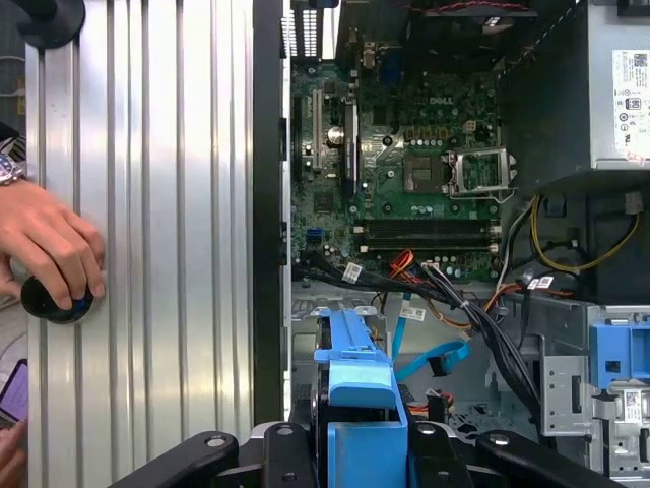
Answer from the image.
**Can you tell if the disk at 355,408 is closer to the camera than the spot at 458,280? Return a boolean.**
true

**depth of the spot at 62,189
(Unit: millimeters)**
456 mm

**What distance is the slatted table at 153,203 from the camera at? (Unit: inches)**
18.1 in

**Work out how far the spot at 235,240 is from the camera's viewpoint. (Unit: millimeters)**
463 mm

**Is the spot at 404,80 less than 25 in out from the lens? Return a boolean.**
true

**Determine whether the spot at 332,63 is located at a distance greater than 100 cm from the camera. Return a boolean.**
false

